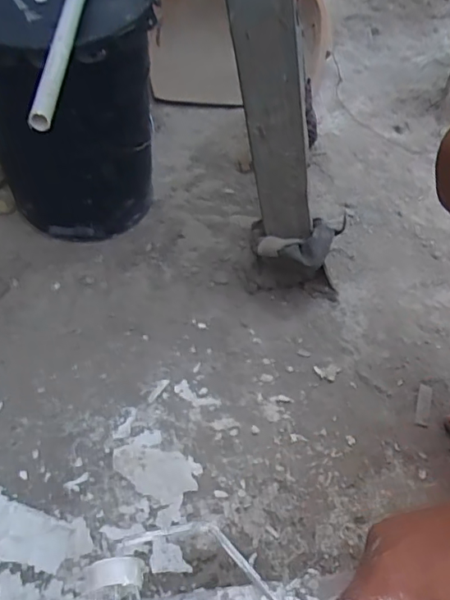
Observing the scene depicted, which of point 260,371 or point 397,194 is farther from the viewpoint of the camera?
point 397,194

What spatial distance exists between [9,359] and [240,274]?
407mm

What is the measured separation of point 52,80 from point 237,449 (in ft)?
1.718

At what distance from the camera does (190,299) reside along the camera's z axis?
0.896 meters

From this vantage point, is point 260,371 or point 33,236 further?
point 33,236

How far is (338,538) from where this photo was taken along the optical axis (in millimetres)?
639

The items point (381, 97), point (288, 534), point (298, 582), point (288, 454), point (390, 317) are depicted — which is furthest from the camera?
point (381, 97)

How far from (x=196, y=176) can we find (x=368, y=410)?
59.2 centimetres

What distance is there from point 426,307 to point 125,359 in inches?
20.81

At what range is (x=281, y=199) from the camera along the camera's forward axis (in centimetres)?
76.2

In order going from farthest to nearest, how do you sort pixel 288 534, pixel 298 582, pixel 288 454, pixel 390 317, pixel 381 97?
pixel 381 97, pixel 390 317, pixel 288 454, pixel 288 534, pixel 298 582

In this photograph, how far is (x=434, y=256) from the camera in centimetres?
98.0

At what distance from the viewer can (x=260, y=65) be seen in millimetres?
638

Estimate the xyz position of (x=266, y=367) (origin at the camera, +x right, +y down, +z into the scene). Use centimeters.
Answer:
(6.6, 10.8, 81.3)

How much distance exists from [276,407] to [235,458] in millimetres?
105

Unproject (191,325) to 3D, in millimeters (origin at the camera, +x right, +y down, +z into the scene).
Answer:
(-56, 44, 859)

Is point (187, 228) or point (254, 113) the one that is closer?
point (254, 113)

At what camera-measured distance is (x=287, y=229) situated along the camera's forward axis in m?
0.798

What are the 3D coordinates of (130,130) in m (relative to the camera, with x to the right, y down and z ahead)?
(-0.150, -0.266, 0.835)

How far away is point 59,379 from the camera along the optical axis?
782 mm

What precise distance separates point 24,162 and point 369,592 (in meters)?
0.741

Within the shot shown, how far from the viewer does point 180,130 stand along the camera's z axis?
119.9 cm

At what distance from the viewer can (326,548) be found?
63.1 centimetres
